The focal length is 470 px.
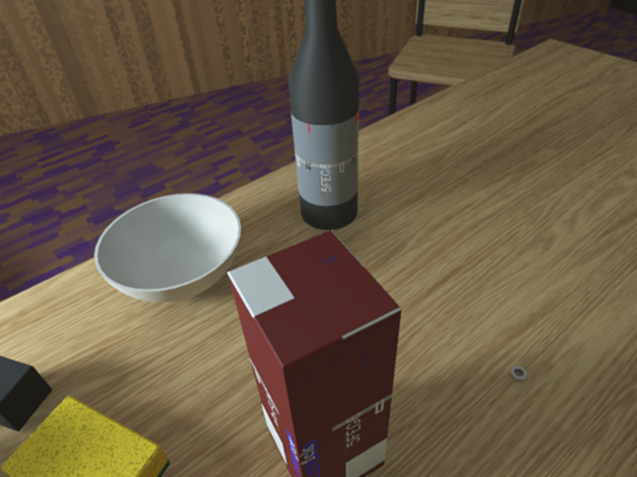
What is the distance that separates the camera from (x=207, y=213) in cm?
57.8

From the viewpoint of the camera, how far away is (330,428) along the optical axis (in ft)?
0.958

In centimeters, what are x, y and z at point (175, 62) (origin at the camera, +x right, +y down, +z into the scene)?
(-80.6, -99.0, 263.5)

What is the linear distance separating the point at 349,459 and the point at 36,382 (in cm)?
29.5

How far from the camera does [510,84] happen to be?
878 millimetres

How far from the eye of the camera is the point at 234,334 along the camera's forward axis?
0.488 m

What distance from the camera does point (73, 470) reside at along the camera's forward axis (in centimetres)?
36.2

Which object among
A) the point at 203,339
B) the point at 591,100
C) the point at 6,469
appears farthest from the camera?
the point at 591,100

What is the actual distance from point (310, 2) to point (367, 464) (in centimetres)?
40.8

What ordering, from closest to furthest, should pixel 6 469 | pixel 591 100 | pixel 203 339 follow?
1. pixel 6 469
2. pixel 203 339
3. pixel 591 100

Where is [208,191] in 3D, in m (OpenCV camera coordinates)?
(-0.487, -0.208, 2.070)

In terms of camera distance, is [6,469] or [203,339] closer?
[6,469]

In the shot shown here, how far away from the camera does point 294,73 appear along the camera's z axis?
48.6 centimetres

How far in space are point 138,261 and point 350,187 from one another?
0.267 metres

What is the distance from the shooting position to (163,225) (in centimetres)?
58.2

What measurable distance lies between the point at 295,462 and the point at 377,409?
0.226 feet

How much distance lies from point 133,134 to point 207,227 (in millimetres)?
2136

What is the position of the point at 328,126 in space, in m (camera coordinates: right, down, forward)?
(0.010, -0.120, 0.500)

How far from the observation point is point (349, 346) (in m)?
0.244

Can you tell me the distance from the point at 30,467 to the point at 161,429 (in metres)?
0.099

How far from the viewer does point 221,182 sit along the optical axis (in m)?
2.116

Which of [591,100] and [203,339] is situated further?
[591,100]
